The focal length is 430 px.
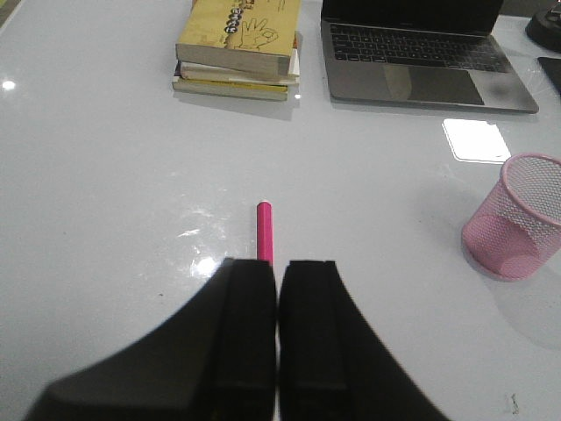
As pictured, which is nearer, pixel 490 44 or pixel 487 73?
pixel 487 73

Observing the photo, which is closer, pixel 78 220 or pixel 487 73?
pixel 78 220

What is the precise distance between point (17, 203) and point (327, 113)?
1.238 ft

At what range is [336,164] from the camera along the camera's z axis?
520 mm

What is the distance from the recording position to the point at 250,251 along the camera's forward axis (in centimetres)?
42.7

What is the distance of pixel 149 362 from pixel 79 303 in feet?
1.146

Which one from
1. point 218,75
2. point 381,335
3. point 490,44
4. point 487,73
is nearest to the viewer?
point 381,335

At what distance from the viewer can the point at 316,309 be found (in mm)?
93

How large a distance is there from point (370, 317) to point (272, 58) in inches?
13.06

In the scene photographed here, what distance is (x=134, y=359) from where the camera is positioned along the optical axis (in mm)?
69

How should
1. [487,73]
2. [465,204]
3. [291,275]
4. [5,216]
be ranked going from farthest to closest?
[487,73] → [465,204] → [5,216] → [291,275]

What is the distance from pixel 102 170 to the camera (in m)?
0.474

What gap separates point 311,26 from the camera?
72.6 centimetres

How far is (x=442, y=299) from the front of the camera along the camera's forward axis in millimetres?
416

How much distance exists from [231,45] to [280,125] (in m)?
0.118

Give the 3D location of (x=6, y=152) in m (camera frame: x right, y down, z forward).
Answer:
(-0.302, -0.043, 0.476)

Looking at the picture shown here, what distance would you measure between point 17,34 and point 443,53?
642mm

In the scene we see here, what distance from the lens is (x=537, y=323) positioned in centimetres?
41.1

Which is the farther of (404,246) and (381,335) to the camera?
(404,246)

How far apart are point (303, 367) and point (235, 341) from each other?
15 millimetres

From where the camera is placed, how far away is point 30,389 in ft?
1.073

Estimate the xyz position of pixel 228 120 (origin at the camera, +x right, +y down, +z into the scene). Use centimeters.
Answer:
(-6.8, -9.0, 55.1)

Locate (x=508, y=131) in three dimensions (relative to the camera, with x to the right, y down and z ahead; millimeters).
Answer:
(314, -82, 598)
